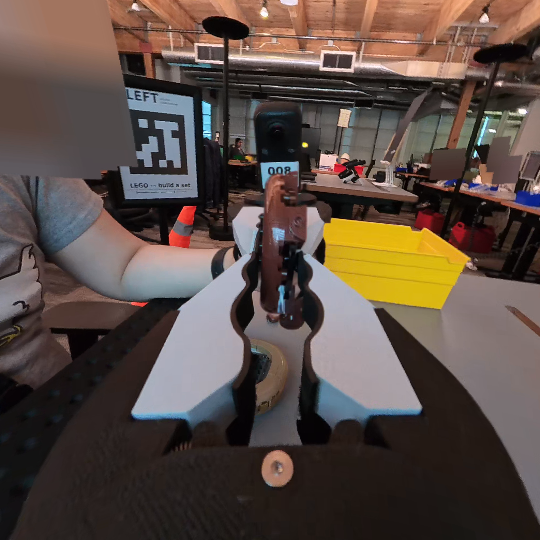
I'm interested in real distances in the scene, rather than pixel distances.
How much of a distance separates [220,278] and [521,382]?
0.407 meters

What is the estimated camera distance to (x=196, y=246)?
284.8 centimetres

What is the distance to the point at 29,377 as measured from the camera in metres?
0.303

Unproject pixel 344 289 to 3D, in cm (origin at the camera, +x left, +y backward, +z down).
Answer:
(-2.9, -10.3, 0.8)

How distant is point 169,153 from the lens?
0.781 meters

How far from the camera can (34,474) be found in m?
0.186

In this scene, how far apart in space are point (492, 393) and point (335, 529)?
1.205 ft

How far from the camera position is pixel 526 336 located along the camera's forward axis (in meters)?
0.407

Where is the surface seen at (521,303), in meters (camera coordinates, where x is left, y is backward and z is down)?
(-0.497, -0.514, 0.068)

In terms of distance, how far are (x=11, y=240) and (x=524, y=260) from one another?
3457 mm

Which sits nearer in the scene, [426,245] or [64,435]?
[64,435]

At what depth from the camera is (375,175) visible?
2375 millimetres

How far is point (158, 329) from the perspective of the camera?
0.288 ft

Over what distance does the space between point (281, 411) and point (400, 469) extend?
23.9 centimetres

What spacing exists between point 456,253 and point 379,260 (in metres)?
0.143

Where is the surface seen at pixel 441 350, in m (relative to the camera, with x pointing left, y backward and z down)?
(-0.240, -0.366, 0.112)

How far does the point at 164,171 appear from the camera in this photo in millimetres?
792

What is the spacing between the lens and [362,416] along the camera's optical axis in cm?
6.1

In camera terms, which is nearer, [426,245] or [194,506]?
[194,506]
